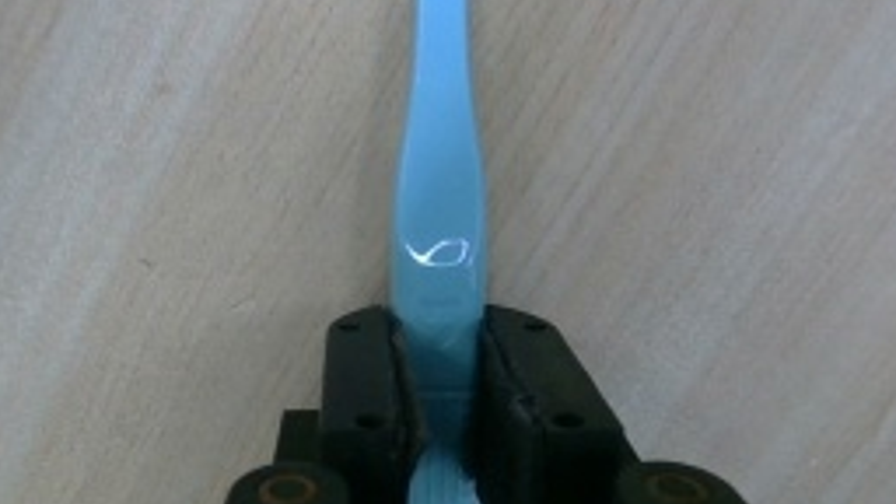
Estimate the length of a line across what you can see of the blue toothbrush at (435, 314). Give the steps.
Actual size ≈ 1.0 cm
Edges: (393, 314), (480, 315)
Size in the image = √((480 - 393)² + (315 - 314)²) = 87 px
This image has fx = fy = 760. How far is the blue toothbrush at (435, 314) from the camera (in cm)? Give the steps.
Depth = focal length · actual size / size in the image = 760 · 1.0 / 87 = 8.7 cm
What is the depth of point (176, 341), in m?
0.108
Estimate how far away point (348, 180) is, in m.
0.104
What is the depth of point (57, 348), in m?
0.108
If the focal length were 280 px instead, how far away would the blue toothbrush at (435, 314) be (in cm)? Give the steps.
Depth = focal length · actual size / size in the image = 280 · 1.0 / 87 = 3.2 cm
